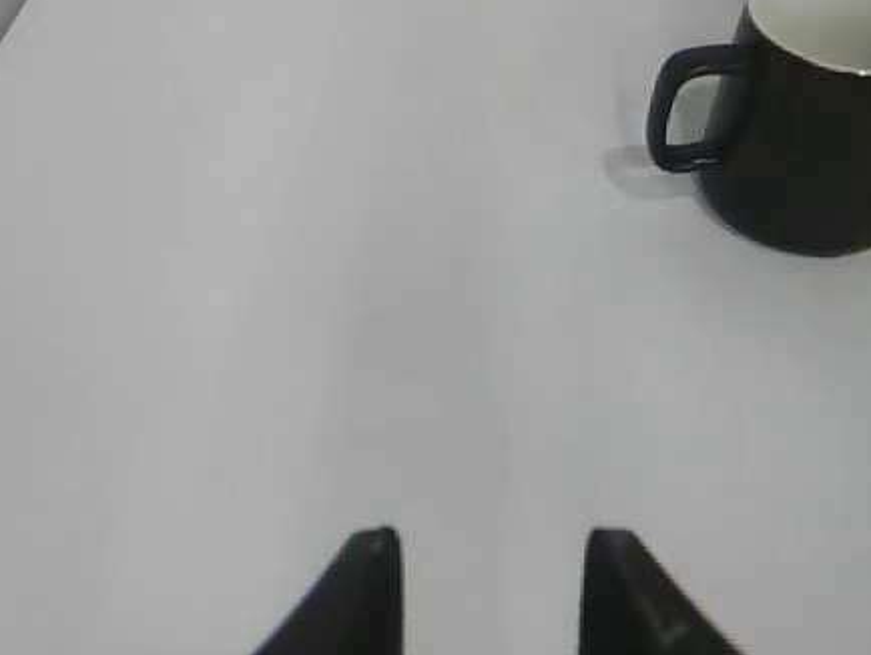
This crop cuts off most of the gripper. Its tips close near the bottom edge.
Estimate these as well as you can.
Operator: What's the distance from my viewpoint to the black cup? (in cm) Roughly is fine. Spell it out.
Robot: Thirty-six centimetres
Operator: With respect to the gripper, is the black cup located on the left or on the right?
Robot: Right
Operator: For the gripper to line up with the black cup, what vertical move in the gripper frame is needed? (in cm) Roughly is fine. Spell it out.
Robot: Up by three centimetres
